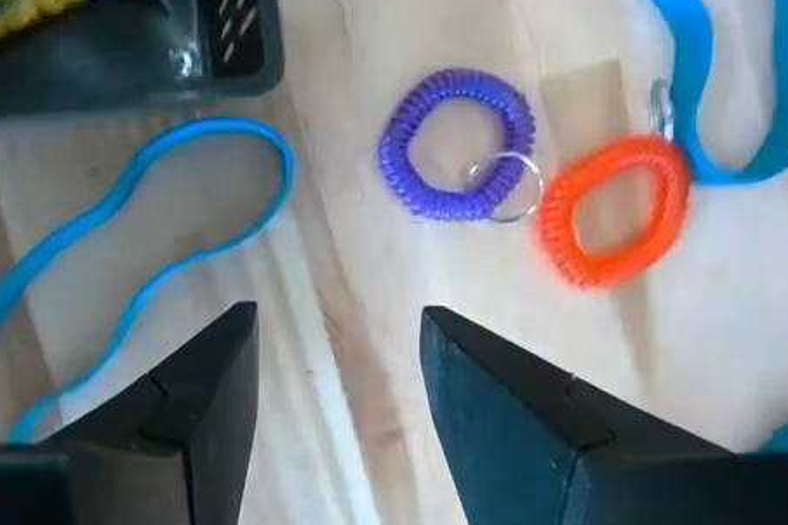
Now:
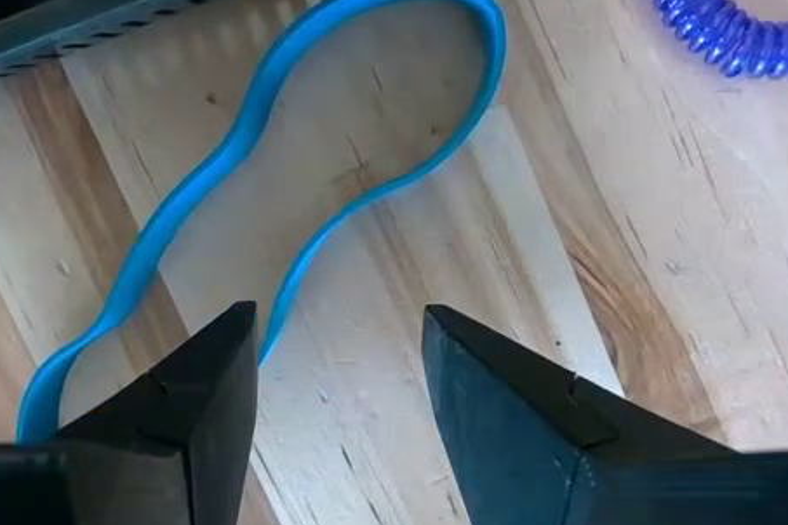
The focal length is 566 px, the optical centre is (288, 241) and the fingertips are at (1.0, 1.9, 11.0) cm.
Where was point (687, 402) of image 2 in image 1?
[384, 417]
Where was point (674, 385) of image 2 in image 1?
[377, 405]
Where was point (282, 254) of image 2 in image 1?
[128, 287]
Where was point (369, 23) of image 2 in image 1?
[213, 142]
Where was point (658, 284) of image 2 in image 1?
[373, 340]
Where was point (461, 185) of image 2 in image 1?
[259, 259]
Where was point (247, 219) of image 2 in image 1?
[106, 259]
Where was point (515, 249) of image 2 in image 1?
[289, 306]
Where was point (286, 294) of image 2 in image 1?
[127, 317]
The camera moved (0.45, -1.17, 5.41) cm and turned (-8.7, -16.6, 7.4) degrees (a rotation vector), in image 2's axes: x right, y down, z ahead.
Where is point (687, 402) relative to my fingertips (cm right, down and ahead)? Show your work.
In image 1: (384, 417)
Lens distortion: small
Without the rotation = (384, 417) rotated by (8.7, 16.6, -7.4) degrees = (579, 313)
Shift in x = 579 - 687 = -108 px
Pixels from centre = 579 - 288 = 291 px
Depth = (focal length * move right - pixels from centre * move ahead) / shift = (566 * 0.45 - 291 * 5.41) / (-108) = (254.7 - 1574.31) / (-108) = -1319.61 / (-108) = 12.2 cm
Right of the camera = (x - centre x) * depth / focal length = (687 - 288) * 12.2 / 566 = 8.6 cm
Down from the camera = (y - centre y) * depth / focal length = (402 - 241) * 12.2 / 566 = 3.5 cm
From the fingertips = (right, down, depth) - fingertips = (8.6, 3.5, 12.2) - (1.0, 1.9, 11.0) = (7.6, 1.6, 1.2) cm
Between the fingers? no
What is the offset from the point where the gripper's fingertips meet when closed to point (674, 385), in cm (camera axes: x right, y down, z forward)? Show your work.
In image 1: (377, 405)
Lens distortion: small
Without the rotation = (377, 405) rotated by (8.7, 16.6, -7.4) degrees = (569, 302)
Shift in x = 569 - 674 = -105 px
Pixels from centre = 569 - 288 = 281 px
Depth = (focal length * move right - pixels from centre * move ahead) / shift = (566 * 0.45 - 281 * 5.41) / (-105) = (254.7 - 1520.21) / (-105) = -1265.51 / (-105) = 12.1 cm
Right of the camera = (x - centre x) * depth / focal length = (674 - 288) * 12.1 / 566 = 8.3 cm
Down from the camera = (y - centre y) * depth / focal length = (385 - 241) * 12.1 / 566 = 3.1 cm
From the fingertips = (right, down, depth) - fingertips = (8.3, 3.1, 12.1) - (1.0, 1.9, 11.0) = (7.3, 1.2, 1.1) cm
Between the fingers? no
